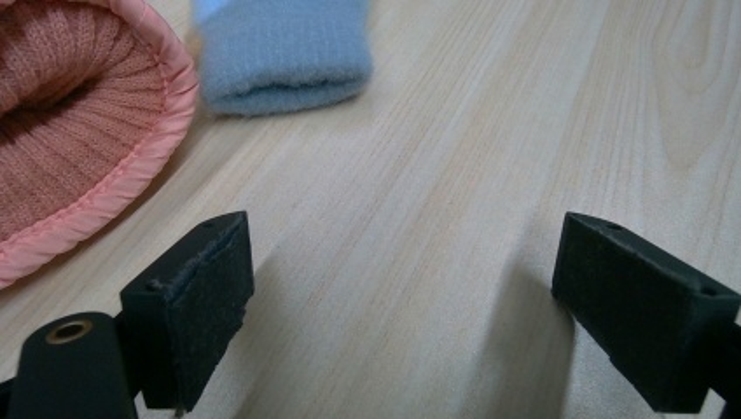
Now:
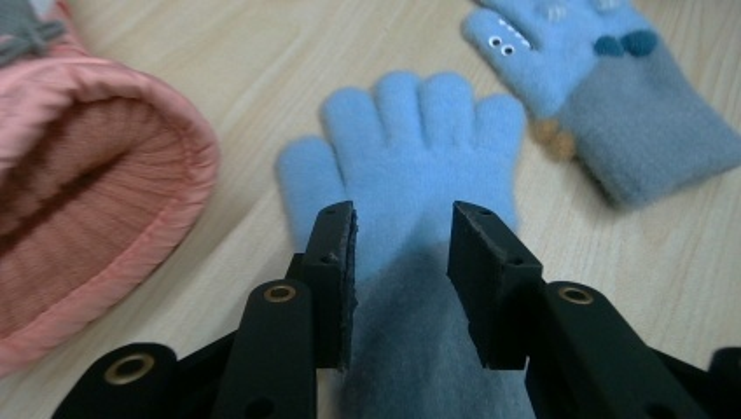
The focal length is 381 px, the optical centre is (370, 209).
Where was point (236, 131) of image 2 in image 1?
hidden
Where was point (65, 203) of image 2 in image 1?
[32, 125]
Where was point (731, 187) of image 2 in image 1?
out of view
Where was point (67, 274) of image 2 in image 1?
[31, 202]
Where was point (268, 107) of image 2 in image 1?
hidden
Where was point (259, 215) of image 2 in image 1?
[244, 158]
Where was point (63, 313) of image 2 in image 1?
[26, 243]
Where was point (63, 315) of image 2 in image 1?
[26, 245]
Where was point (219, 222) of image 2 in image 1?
[202, 166]
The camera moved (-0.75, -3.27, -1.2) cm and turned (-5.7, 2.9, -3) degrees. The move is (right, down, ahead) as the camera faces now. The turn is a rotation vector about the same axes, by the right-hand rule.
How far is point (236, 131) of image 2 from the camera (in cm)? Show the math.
Same point in image 1: hidden, so can't triangulate
Depth: about 14.2 cm
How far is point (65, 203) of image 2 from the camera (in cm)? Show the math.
Same point in image 1: (32, 125)
Lens distortion: small
Without the rotation = (32, 125) rotated by (5.7, -2.9, 3) degrees = (-9, 59)
Disparity in y = 59 - 203 = -144 px
Pixels from centre = 59 - 209 = -150 px
Depth = (focal length * move down - pixels from centre * move ahead) / disparity = (381 * (-3.27) - (-150) * (-1.2)) / (-144) = (-1245.87 - 180) / (-144) = -1425.87 / (-144) = 9.9 cm
